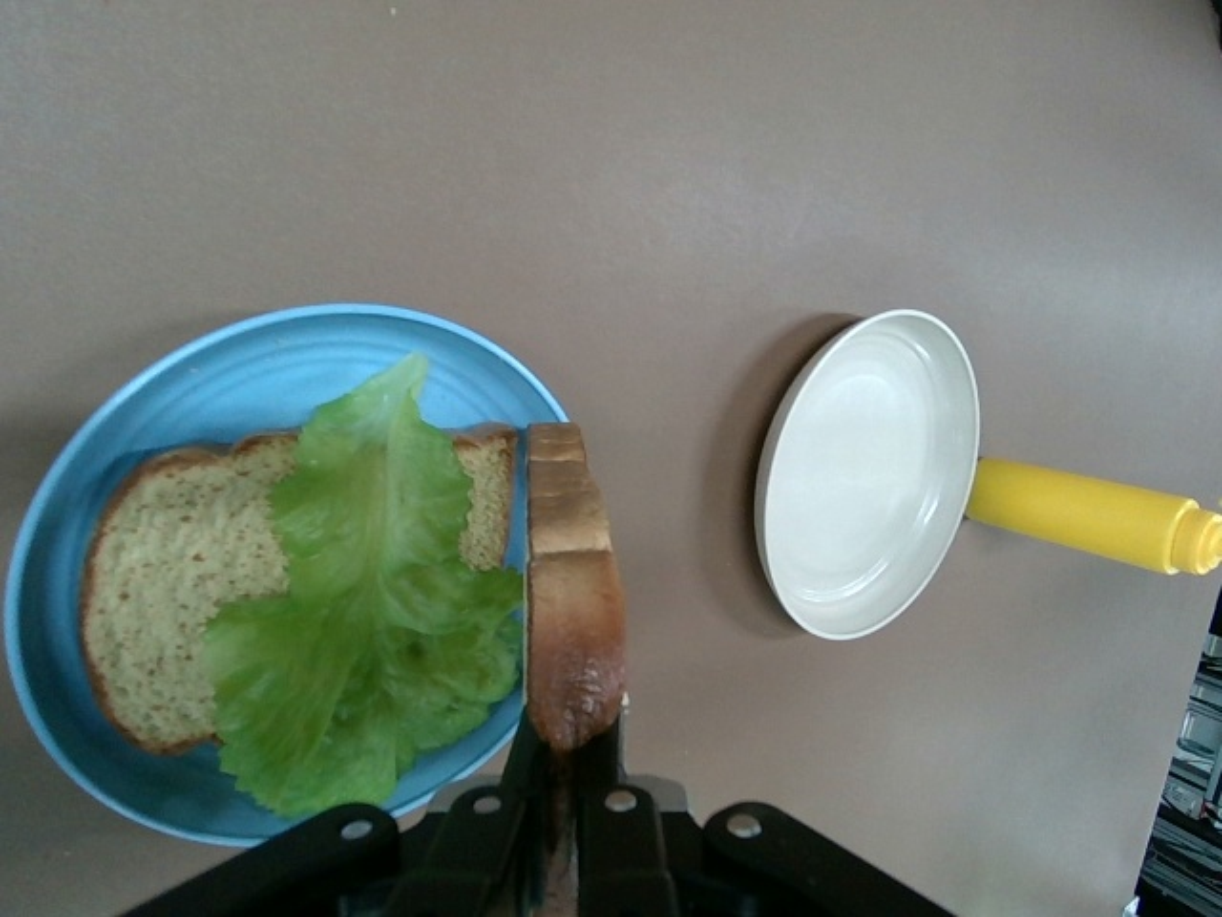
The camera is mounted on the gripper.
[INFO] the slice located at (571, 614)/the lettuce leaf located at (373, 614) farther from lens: The lettuce leaf
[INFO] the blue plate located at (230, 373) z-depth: 9 in
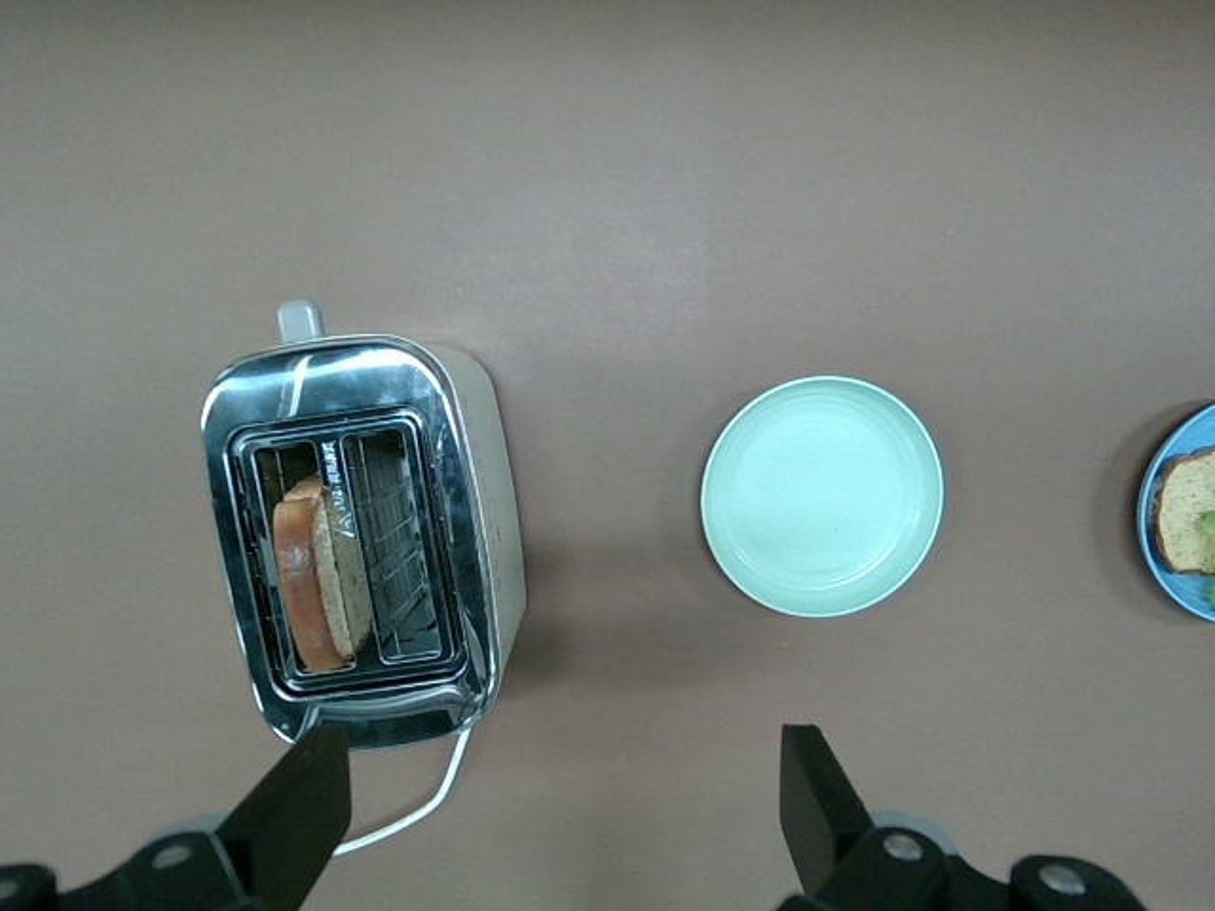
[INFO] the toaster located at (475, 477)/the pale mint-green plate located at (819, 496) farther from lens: The pale mint-green plate
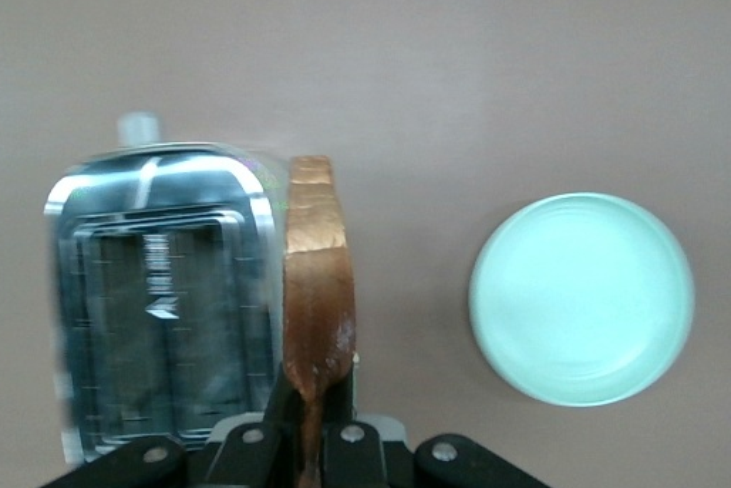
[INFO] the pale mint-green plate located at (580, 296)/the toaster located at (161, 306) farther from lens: The pale mint-green plate
